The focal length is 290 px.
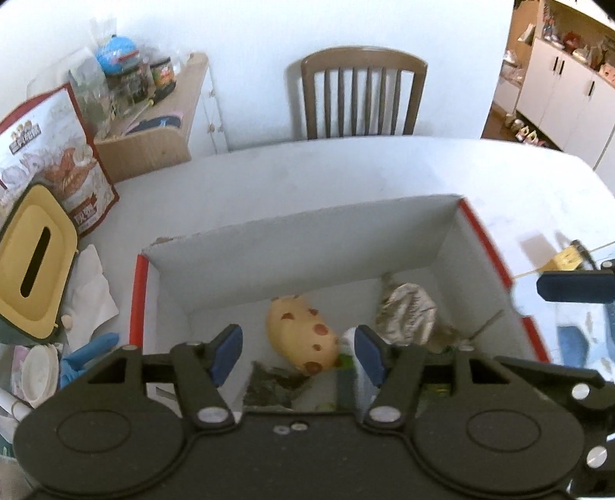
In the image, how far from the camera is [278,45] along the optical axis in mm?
816

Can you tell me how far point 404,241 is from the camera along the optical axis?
26.3 cm

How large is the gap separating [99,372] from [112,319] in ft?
0.888

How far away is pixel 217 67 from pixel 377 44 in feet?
1.902

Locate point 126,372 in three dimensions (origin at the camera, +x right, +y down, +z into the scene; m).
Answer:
(-0.053, 0.035, 0.068)

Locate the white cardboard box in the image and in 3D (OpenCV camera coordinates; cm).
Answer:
(267,246), at (-3.2, -0.3, 23.5)

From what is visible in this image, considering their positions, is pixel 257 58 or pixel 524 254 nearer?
pixel 524 254

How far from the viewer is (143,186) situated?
16.45 inches

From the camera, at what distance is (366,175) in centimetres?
41.0

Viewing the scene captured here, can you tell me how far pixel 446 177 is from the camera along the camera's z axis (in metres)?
0.410

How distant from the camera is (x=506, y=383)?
0.063 meters

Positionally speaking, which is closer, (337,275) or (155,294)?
(155,294)

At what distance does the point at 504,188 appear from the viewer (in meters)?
0.400

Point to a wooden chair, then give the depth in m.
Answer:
(365,59), 0.805 m

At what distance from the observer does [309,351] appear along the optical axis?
0.696ft

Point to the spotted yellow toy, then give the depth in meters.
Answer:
(303,336), 0.217 meters

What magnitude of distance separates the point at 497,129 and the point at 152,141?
8.594 ft

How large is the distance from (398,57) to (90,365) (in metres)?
1.094

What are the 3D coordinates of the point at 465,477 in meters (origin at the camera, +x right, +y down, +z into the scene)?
(0.028, 0.040, 0.034)
